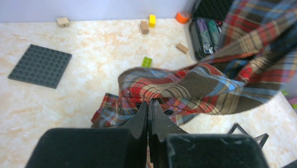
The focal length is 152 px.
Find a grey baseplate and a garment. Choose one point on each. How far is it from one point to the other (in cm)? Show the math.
Grey baseplate: pixel (40, 65), depth ≈ 45.8 cm
Garment: pixel (196, 87), depth ≈ 17.2 cm
Gap in the image plane ≈ 39.3 cm
Depth gap = 45.8 - 17.2 = 28.6 cm
Distance = √(gap in the image plane² + depth gap²) = √(39.3² + 28.6²) = 48.6 cm
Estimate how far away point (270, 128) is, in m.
0.57
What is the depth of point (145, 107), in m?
0.12
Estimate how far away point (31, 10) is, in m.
0.49
